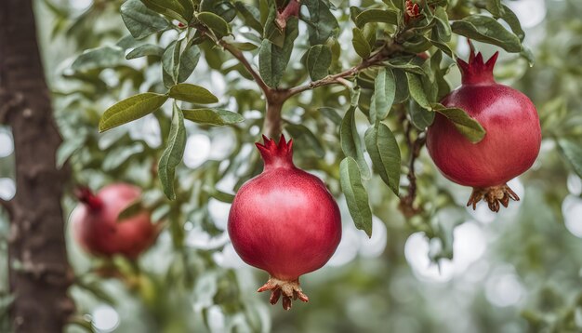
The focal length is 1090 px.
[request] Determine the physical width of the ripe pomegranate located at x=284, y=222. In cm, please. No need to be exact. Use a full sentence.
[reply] Measured across, the ripe pomegranate located at x=284, y=222 comes to 8 centimeters.
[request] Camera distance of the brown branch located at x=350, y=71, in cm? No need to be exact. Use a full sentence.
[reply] The camera is separated from the brown branch located at x=350, y=71 by 80 centimeters.
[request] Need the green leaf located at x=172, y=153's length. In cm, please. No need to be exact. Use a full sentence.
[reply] The longest visible dimension of the green leaf located at x=172, y=153 is 6 centimeters.
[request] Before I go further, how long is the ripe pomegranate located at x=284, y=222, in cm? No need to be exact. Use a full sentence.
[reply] The actual length of the ripe pomegranate located at x=284, y=222 is close to 12 centimeters.
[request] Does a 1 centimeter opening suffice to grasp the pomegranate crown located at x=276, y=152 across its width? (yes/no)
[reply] no
